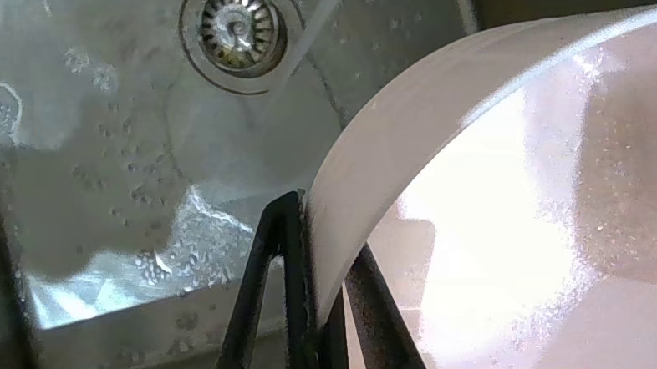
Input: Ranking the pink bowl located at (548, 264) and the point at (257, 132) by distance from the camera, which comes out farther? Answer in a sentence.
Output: As for the pink bowl located at (548, 264) and the point at (257, 132), the farther away is the point at (257, 132).
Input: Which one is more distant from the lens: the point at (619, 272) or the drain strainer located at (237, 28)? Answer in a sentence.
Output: In terms of distance to the camera, between the point at (619, 272) and the drain strainer located at (237, 28) the larger belongs to the drain strainer located at (237, 28).
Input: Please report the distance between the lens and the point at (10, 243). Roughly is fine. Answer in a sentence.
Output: As far as I can tell, the point at (10, 243) is 408 millimeters from the camera.
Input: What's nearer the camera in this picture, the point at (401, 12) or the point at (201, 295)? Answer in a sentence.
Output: Looking at the point at (401, 12) and the point at (201, 295), the camera sits closer to the point at (201, 295).
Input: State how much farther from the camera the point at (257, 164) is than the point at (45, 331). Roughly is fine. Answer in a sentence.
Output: The distance from the camera to the point at (257, 164) exceeds that to the point at (45, 331) by 92 millimeters.
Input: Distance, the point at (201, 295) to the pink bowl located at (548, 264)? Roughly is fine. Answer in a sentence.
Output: The vector from the point at (201, 295) to the pink bowl located at (548, 264) has a length of 327 millimeters.
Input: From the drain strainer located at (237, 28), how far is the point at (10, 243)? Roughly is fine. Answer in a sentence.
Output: The vector from the drain strainer located at (237, 28) to the point at (10, 243) has a length of 277 millimeters.
